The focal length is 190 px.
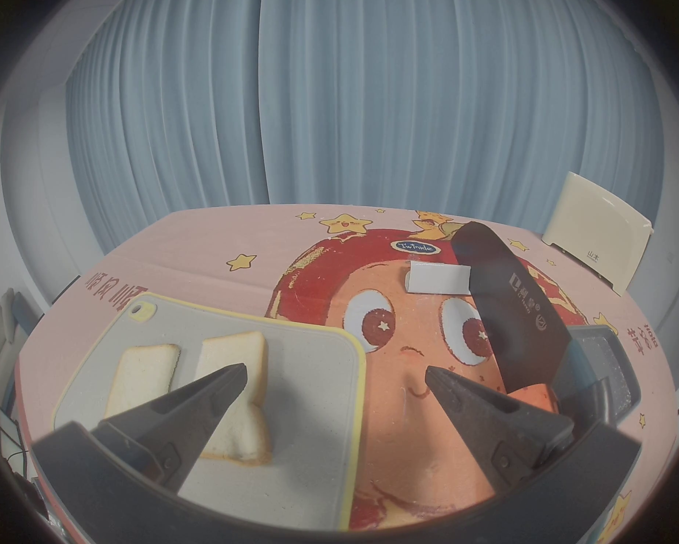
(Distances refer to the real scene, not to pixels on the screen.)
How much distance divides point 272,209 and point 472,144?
33.66 inches

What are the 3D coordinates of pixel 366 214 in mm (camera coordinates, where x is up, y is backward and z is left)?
(108, -345, -51)

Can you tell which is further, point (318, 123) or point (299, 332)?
point (318, 123)

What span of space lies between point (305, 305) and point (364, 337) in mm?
57

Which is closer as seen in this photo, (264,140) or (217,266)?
(217,266)

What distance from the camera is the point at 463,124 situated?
570mm

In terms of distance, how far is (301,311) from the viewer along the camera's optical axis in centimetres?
15.3

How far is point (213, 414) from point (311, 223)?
0.284 m

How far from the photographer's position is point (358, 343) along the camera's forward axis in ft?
0.418

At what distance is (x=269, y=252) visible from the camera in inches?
9.13

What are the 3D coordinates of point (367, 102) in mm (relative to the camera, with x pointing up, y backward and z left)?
(663, -594, -111)

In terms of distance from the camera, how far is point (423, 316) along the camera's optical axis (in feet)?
0.485

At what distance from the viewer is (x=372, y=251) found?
231 mm

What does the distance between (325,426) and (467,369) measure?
0.100 m

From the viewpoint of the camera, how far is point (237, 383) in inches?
3.23

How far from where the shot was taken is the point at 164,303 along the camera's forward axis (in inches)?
5.95

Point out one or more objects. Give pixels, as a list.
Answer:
- dark tray [609, 366]
- knife [514, 307]

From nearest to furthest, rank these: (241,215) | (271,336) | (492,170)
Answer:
(271,336)
(241,215)
(492,170)
